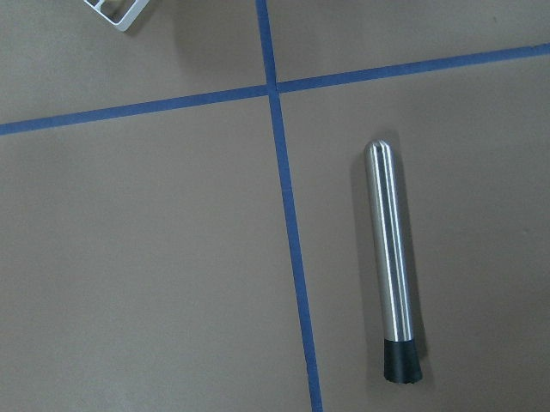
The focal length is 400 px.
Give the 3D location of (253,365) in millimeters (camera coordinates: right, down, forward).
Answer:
(-20, 145, 368)

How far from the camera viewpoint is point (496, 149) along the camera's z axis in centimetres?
35.7

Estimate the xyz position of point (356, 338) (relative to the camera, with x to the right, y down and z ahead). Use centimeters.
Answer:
(7.4, 11.9, 36.5)

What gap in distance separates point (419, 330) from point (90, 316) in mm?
303

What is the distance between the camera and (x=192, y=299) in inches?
14.52

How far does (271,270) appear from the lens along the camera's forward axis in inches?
14.40

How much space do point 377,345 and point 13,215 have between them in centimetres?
35.8

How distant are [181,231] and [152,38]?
17.8 cm

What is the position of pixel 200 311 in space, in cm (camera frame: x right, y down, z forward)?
(-6.9, 9.5, 36.9)

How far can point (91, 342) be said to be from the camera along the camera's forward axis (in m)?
0.37

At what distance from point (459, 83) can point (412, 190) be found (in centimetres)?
10.4

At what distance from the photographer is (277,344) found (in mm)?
367

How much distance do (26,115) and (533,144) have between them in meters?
0.46

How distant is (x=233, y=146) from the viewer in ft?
1.20

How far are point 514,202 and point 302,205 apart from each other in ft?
0.62

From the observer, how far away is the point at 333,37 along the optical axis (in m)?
0.36

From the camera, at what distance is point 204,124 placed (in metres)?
0.36

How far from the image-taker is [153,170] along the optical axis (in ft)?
1.21
